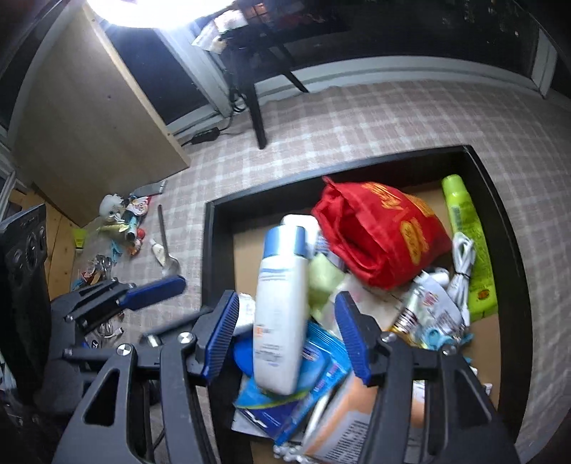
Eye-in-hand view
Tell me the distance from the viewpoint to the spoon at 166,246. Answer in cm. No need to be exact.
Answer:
31 cm from the camera.
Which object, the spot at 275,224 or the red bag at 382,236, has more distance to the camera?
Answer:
It's the spot at 275,224.
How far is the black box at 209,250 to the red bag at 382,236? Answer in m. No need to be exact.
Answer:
It comes to 0.16 m.
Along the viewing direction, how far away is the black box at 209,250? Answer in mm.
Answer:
Somewhere near 217 mm.
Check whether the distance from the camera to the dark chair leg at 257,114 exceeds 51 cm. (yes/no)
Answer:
no
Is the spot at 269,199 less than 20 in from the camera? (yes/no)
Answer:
yes
